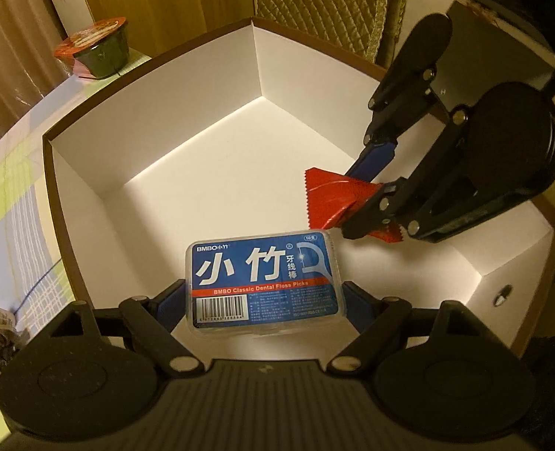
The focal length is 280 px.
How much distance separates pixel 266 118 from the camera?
31.3cm

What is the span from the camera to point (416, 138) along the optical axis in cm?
18.9

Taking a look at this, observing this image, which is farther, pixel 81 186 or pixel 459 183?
pixel 81 186

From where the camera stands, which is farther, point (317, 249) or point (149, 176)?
point (149, 176)

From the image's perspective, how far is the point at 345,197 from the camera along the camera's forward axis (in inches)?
6.76

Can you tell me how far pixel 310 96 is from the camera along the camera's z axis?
10.36 inches

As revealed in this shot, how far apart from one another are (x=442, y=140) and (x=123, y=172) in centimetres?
29.6

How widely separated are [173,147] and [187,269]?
0.204m

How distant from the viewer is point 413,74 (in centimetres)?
13.5

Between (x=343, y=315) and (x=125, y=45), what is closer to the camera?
(x=343, y=315)

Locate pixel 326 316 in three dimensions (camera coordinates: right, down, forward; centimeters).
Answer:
(2.5, 4.6, 13.3)

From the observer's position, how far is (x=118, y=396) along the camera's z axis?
0.043 m

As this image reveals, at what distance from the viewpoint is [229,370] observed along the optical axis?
0.188 feet

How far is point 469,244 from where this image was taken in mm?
205

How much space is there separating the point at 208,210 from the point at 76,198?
126 mm

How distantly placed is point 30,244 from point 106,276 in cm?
23.2

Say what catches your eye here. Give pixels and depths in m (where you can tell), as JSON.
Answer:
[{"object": "lidded instant noodle cup", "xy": [99, 50], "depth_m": 0.337}, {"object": "white box", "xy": [153, 122], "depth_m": 0.253}, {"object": "red packet", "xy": [330, 197], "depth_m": 0.175}, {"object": "checked tablecloth", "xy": [7, 188]}, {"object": "blue dental floss pick box", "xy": [263, 281], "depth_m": 0.141}]

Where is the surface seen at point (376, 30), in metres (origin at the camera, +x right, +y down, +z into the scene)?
(0.217, -0.412, 0.455)
